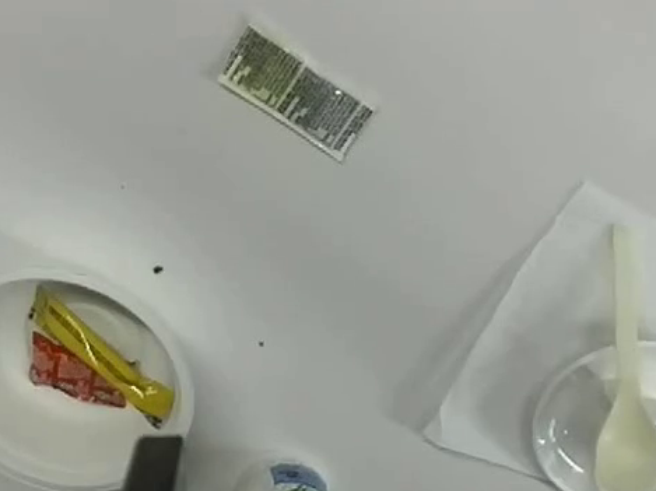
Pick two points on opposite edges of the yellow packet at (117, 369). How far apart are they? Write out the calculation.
True size ≈ 10.6 cm
Endpoints: (34, 301), (170, 413)
Size in the image = √((170 − 34)² + (413 − 301)²) = 176 px
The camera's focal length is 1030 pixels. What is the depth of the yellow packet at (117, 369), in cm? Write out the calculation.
Depth = focal length × true size ÷ size in the image = 1030 × 10.6 ÷ 176 = 62.0 cm
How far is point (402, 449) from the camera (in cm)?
64.6
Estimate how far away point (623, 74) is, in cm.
51.6
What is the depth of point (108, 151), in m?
0.568
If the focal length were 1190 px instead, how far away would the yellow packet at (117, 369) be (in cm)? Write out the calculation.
Depth = focal length × true size ÷ size in the image = 1190 × 10.6 ÷ 176 = 71.7 cm
